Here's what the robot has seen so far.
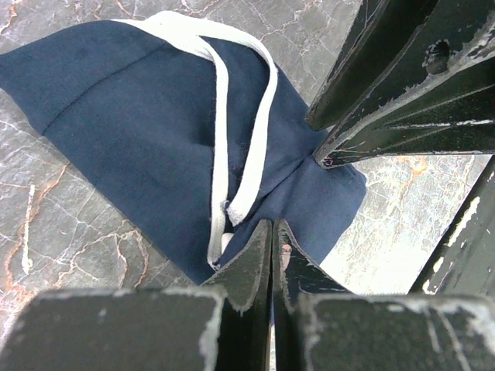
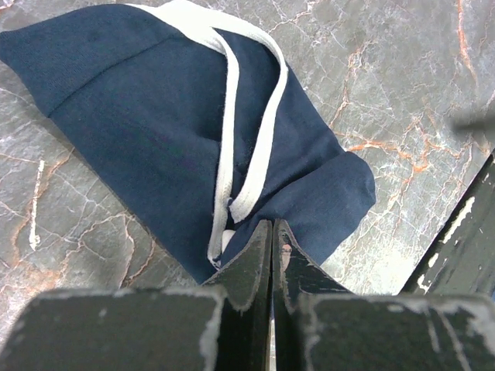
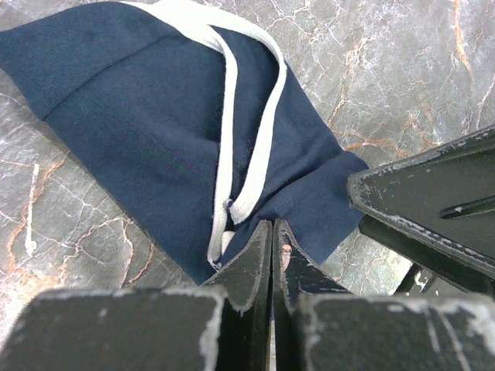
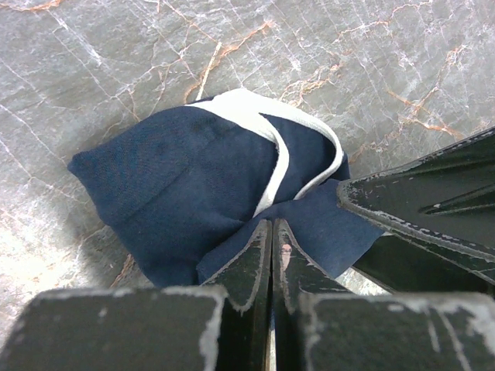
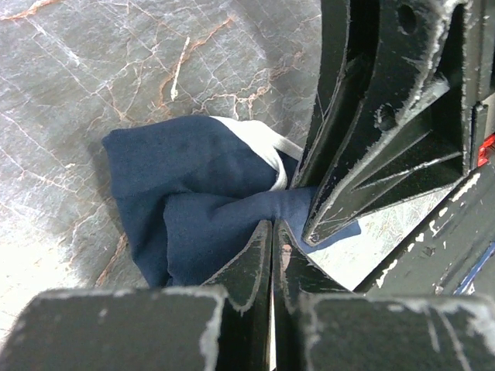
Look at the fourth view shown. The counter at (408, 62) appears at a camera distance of 8.0 inches.
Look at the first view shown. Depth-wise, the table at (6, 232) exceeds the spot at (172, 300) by 3.9 inches.
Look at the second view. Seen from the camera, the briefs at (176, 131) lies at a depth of 5.7 inches.
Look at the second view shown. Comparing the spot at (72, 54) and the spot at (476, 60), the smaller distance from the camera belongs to the spot at (72, 54).
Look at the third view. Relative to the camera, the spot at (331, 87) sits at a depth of 7.4 inches.
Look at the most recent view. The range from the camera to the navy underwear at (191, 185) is 5.9 inches.
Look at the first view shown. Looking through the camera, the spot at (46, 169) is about 5.5 inches away.
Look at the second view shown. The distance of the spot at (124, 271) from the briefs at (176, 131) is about 2.4 inches.
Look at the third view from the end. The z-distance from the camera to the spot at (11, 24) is 5.2 inches.
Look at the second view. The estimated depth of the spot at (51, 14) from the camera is 5.6 inches.
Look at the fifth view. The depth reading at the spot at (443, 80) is 3.8 inches.
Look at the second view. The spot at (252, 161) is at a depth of 6.1 inches.
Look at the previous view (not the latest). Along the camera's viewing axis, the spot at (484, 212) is 4.3 inches out.
